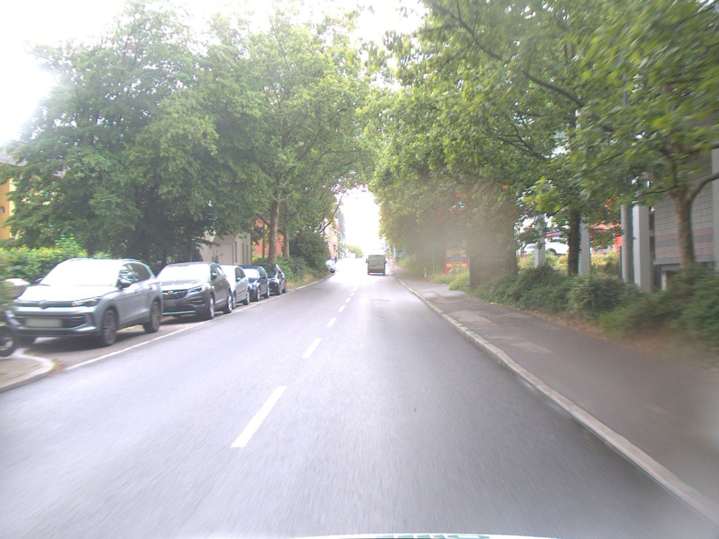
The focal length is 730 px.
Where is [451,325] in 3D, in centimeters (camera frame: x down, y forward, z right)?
(138, 1867, 238)

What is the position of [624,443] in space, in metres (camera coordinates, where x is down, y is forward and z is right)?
(1.44, 6.22, 2.31)

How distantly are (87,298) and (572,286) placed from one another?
11.8 m

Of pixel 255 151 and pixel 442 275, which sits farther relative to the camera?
pixel 442 275

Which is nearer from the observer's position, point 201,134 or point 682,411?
point 682,411

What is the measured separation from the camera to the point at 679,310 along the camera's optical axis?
11.8 metres

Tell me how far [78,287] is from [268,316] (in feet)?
24.6

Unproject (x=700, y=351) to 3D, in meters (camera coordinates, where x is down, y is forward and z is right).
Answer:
(1.14, 10.32, 4.95)

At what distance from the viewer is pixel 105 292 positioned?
14524 mm

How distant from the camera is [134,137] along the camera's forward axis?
124 ft

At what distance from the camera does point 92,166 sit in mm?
33642

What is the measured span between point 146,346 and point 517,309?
1216cm

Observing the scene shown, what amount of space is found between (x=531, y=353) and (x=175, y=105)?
27.3 meters

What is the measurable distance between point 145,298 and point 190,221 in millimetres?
25704

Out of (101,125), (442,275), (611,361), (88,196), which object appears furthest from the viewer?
(442,275)

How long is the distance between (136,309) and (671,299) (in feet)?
36.0

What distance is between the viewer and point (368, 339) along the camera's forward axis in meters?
15.1

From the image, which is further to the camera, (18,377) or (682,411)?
(18,377)

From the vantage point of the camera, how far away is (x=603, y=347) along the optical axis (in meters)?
12.3

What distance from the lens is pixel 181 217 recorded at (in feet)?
127

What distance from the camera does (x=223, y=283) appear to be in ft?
72.3

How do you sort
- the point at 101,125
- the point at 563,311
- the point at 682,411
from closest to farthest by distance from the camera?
1. the point at 682,411
2. the point at 563,311
3. the point at 101,125

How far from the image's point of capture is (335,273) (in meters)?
78.5
